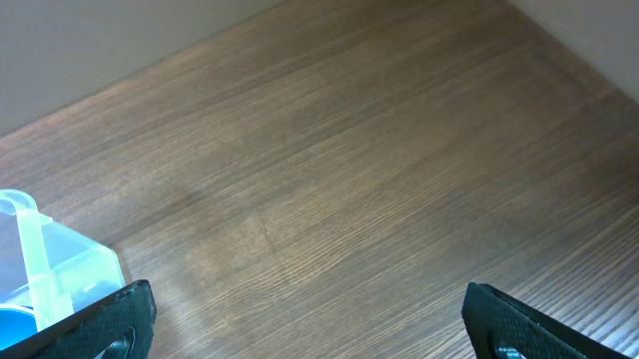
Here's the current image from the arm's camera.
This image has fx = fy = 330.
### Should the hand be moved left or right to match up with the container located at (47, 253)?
Left

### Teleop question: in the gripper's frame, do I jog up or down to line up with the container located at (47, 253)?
Down

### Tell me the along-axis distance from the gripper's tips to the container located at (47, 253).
12.1 cm

